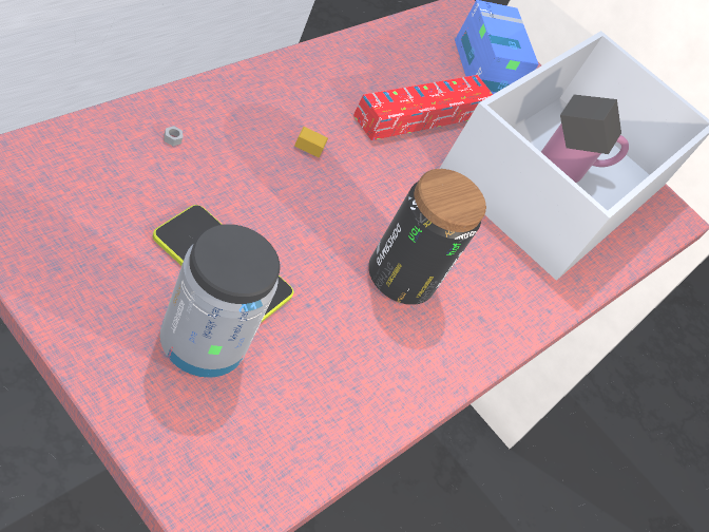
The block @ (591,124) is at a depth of 1133 mm.
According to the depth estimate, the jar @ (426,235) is 954 mm from the camera.
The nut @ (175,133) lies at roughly 1075 mm from the camera.
